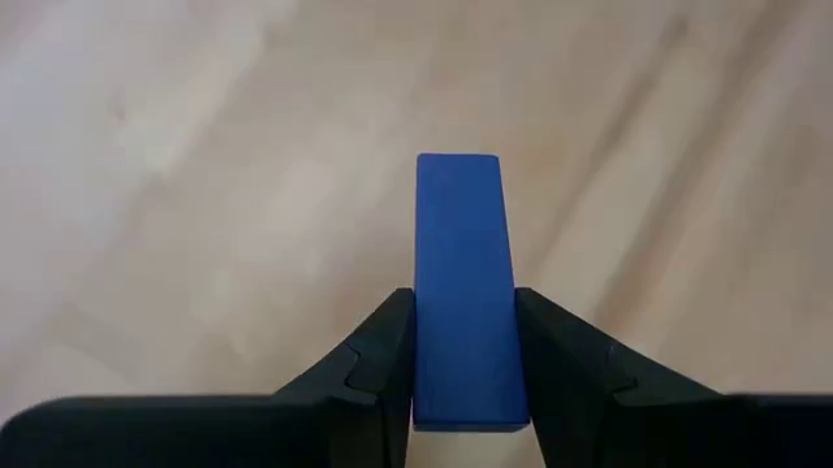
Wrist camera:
Give me the width of the long blue block, please.
Answer: roughly 24 millimeters
